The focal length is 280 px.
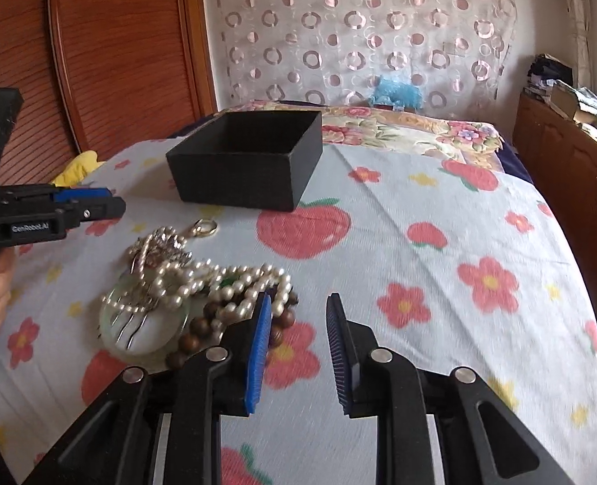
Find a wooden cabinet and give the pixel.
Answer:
[579,164]

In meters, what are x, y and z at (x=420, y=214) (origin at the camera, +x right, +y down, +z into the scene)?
(0.110, -0.024, 0.232)

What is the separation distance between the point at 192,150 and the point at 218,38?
2.246 meters

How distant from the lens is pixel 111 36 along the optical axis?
0.637m

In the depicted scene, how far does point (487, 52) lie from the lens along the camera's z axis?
1.239 metres

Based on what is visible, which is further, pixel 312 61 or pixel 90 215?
pixel 312 61

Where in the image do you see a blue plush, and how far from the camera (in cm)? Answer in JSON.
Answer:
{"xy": [394, 92], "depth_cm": 170.4}

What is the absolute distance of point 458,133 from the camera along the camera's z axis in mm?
1062

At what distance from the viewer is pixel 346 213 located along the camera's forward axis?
0.241m

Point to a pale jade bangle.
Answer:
(142, 336)

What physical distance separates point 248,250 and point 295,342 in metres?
0.088

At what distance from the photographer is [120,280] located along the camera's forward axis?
19.5 cm

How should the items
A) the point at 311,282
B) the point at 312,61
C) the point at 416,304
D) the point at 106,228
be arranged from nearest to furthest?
the point at 416,304 < the point at 311,282 < the point at 106,228 < the point at 312,61

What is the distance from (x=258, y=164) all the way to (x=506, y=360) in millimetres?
232

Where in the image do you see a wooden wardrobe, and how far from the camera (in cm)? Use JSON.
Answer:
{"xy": [110, 33], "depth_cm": 62.5}

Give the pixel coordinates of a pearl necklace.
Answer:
(192, 281)

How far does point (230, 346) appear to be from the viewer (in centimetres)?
8.4

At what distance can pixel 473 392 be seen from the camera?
55 millimetres

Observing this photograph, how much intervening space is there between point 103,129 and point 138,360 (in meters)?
1.013

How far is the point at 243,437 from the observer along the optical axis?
11.3cm

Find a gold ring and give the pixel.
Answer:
(205, 226)

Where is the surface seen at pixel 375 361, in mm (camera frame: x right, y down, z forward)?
(22, 34, 72)

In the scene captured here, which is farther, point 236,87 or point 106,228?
point 236,87
